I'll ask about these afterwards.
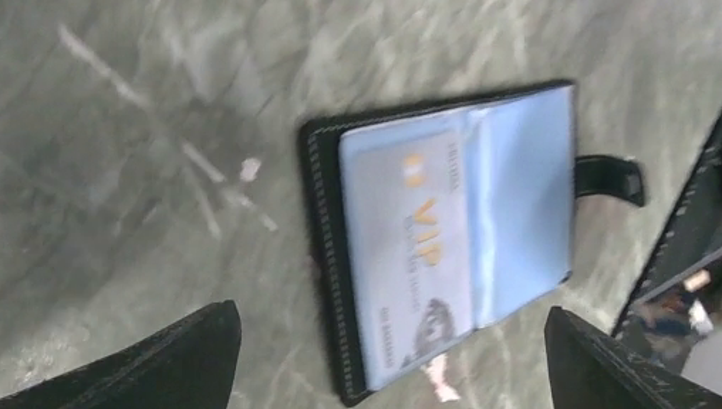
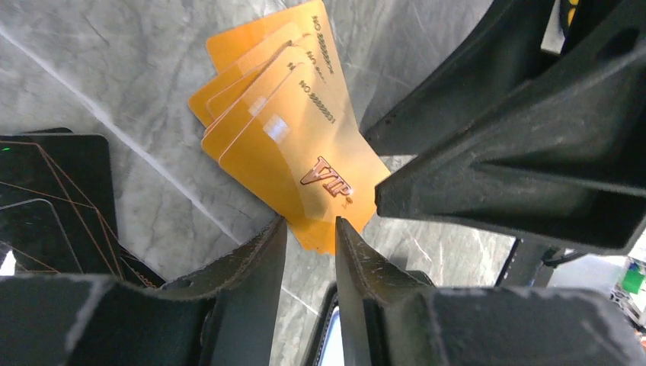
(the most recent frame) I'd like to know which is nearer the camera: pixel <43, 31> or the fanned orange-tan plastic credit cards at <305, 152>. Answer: pixel <43, 31>
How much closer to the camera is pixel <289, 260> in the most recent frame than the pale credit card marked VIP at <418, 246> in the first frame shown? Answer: 2.8 inches
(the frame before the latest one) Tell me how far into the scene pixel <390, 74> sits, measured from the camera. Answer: 8.9 inches
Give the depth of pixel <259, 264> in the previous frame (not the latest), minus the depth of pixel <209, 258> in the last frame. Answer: 2.5 inches
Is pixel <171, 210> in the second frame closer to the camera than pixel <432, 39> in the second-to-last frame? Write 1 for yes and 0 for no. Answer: 1
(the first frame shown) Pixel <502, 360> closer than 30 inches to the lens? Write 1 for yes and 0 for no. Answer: 1
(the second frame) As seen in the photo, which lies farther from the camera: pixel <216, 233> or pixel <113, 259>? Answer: pixel <216, 233>
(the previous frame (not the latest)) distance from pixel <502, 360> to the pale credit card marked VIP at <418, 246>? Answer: 3.9 inches
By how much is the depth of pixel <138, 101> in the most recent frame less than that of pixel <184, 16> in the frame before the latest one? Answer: 2.6 inches
